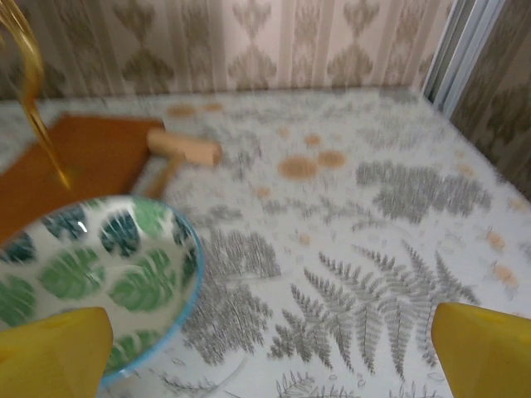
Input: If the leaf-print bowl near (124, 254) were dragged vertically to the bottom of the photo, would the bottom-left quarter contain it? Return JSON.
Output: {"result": "yes"}
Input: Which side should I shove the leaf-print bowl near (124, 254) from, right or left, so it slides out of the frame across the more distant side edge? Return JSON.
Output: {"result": "left"}
